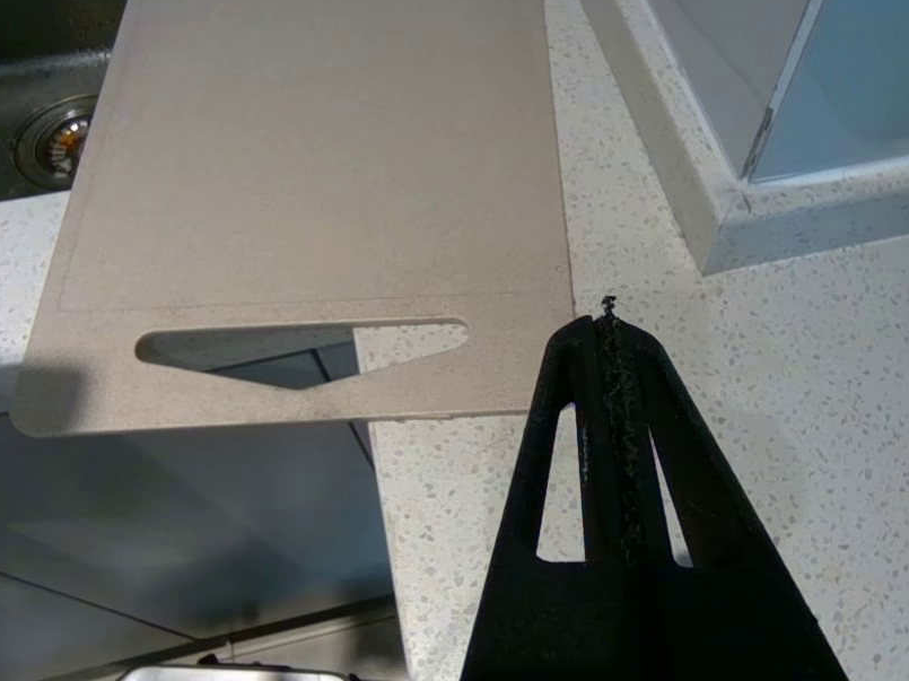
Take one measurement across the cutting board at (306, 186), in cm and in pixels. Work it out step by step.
True span ≈ 25.4 cm
Edges: (70, 198), (558, 175)
Apparent span = √((558 − 70)² + (198 − 175)²) = 489 px
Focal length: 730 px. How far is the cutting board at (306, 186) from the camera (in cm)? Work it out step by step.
Distance = focal length × true span ÷ apparent span = 730 × 25.4 ÷ 489 = 37.9 cm
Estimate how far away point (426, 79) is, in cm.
41.8
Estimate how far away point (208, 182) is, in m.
0.382
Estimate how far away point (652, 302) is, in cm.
35.7
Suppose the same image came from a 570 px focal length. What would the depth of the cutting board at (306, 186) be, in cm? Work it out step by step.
Distance = focal length × true span ÷ apparent span = 570 × 25.4 ÷ 489 = 29.6 cm
